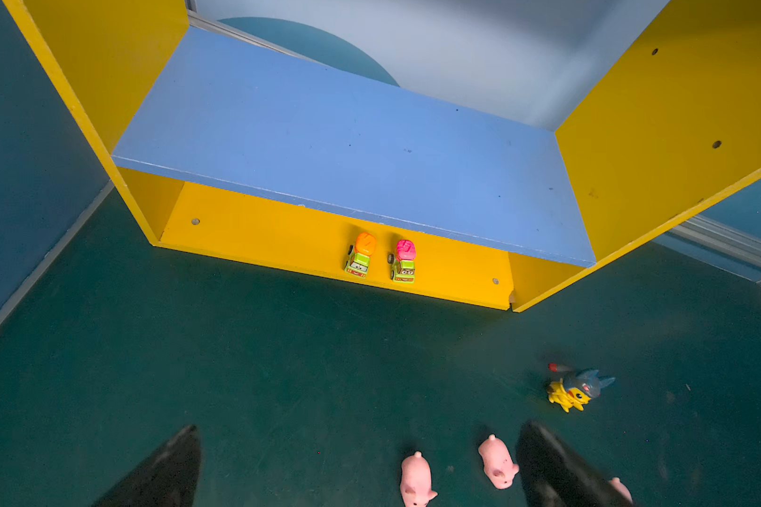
sideways + vertical offset from gripper axis to the blue board near (354, 148)
Measure in centimeters. Count left and up as positive.
Answer:
[0.5, 2.5]
Along the gripper's forward direction, how far do the fingertips have left to the blue board near (354, 148) (centimeters)?
Answer:
28.4
